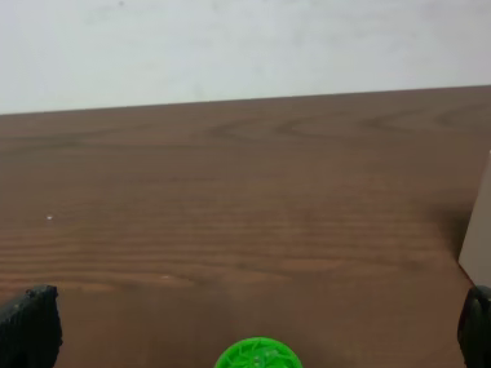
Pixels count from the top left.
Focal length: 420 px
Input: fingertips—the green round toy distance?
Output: 6.1 inches
